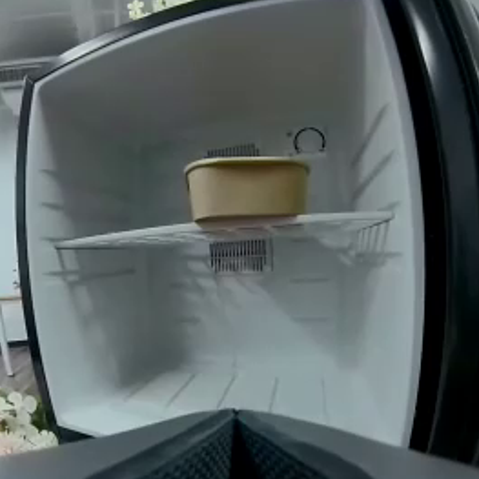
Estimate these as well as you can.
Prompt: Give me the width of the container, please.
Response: 0.047 m

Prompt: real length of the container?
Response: 0.101 m

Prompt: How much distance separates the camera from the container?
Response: 0.216 m

